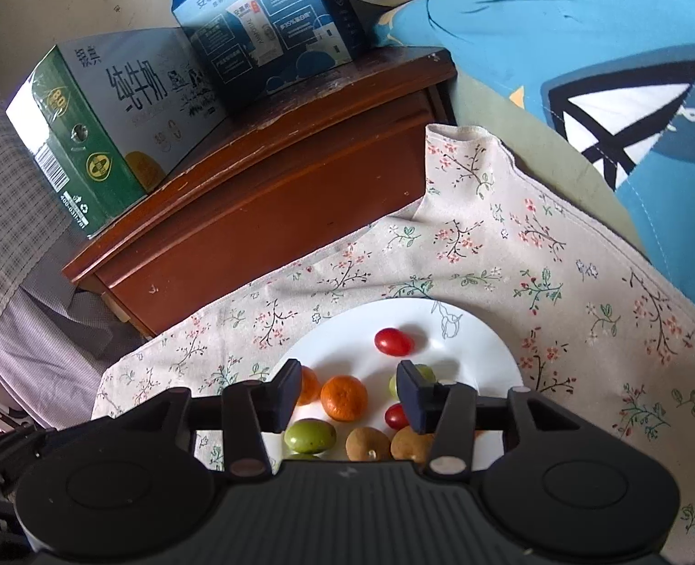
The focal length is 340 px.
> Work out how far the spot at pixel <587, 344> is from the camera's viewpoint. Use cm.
19.1 cm
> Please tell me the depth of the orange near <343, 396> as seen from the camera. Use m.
0.219 m
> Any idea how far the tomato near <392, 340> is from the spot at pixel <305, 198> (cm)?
17.3 cm
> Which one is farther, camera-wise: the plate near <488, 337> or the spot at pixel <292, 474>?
The plate near <488, 337>
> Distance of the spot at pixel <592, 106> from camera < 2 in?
No
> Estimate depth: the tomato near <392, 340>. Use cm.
24.7 cm
